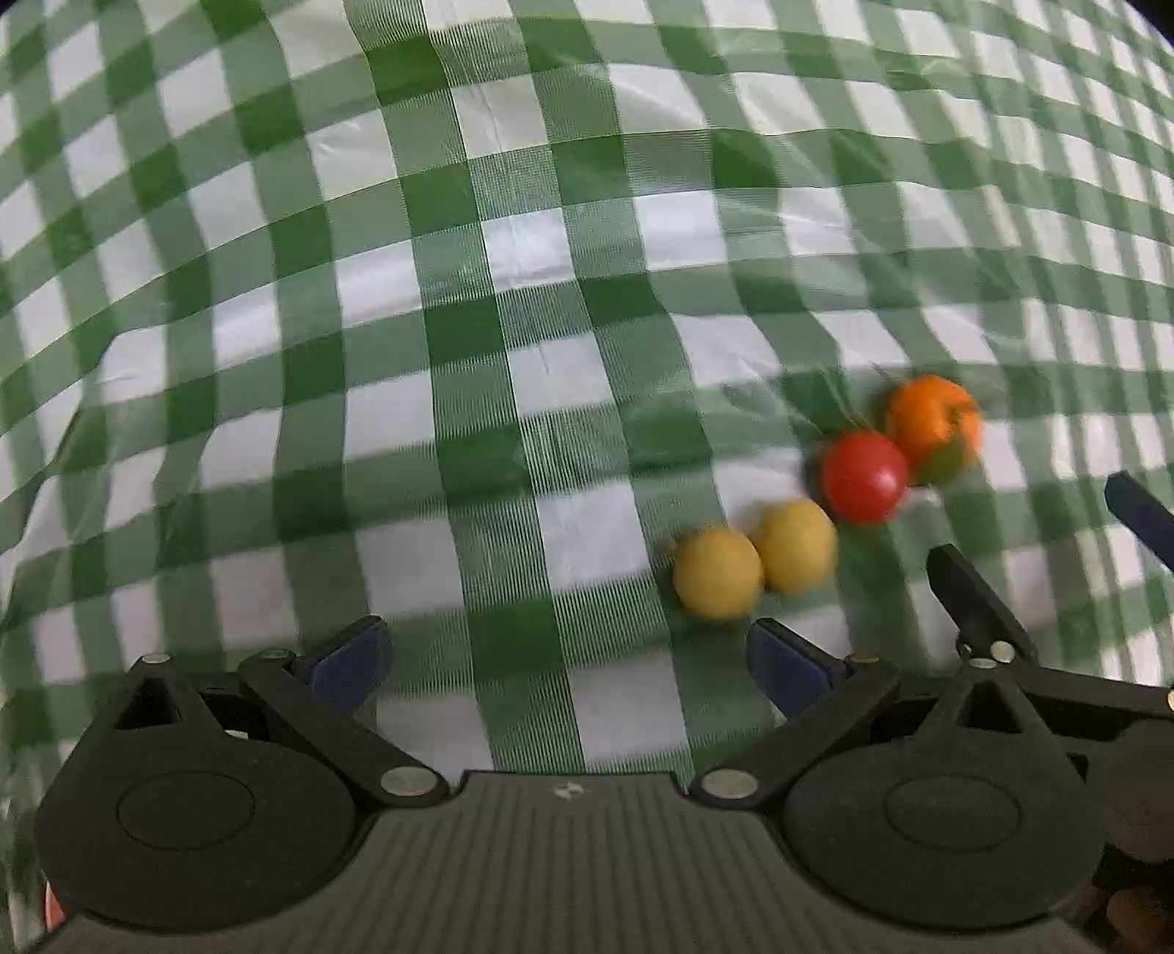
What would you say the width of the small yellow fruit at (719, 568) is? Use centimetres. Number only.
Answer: 2.7
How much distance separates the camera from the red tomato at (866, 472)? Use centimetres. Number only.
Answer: 15.9
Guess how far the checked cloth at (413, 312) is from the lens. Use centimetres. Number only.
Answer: 19.5
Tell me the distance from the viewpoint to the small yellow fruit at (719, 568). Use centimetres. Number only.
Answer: 15.4
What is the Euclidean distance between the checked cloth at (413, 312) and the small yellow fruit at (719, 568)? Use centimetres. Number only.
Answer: 14.4
